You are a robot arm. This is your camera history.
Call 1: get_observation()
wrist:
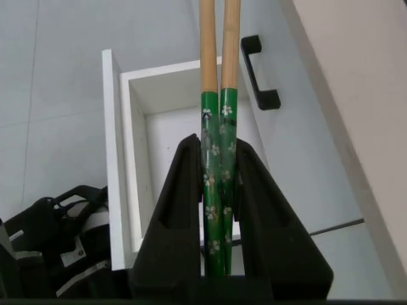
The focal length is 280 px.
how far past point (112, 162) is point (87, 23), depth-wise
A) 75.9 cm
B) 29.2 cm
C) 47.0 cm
A)
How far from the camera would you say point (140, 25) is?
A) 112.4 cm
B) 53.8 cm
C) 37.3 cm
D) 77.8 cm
A)
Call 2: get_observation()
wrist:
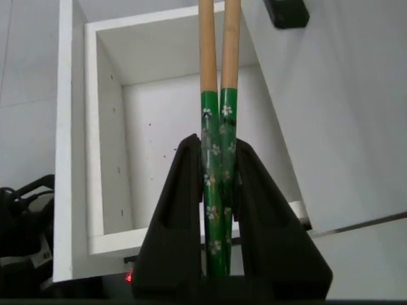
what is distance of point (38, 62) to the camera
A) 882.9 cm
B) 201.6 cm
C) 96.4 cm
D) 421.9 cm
C)
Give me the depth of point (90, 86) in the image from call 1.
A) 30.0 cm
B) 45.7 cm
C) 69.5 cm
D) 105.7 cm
D)
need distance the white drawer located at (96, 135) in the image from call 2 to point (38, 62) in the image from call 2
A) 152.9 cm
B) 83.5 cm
B)
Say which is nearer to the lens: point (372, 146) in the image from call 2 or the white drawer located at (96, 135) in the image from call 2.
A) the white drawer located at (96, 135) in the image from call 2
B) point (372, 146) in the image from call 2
B)
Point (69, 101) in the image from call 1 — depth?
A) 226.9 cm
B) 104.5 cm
B)
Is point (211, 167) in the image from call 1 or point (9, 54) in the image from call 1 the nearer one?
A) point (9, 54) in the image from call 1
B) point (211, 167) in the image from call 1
B)
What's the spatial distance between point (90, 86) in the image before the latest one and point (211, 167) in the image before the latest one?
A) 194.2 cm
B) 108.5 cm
B)
